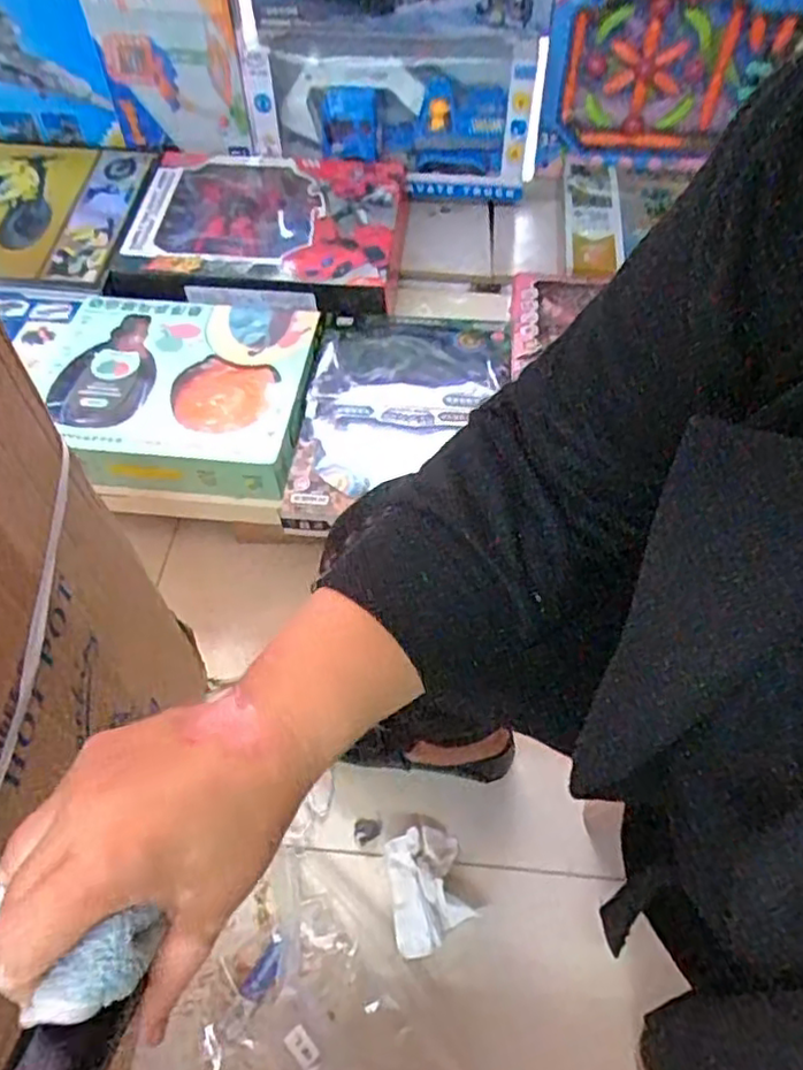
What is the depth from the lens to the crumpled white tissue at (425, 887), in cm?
76.5
